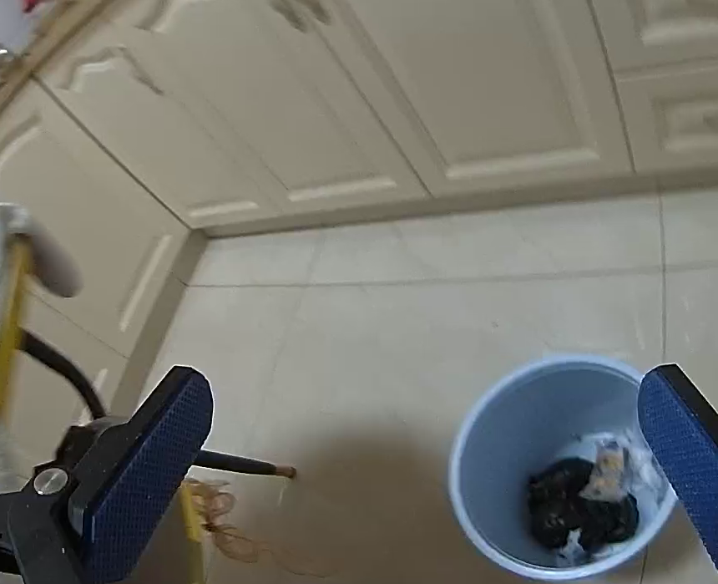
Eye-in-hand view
* **depth at pixel (400, 520):** 82 centimetres
* **pixel (533, 512) → pixel (96, 95) length:** 122 centimetres
* **depth to pixel (96, 95):** 104 centimetres
* **pixel (349, 297) depth from viewpoint:** 114 centimetres
* **pixel (439, 175) distance from viewpoint:** 98 centimetres
* **estimated depth of pixel (371, 488):** 88 centimetres
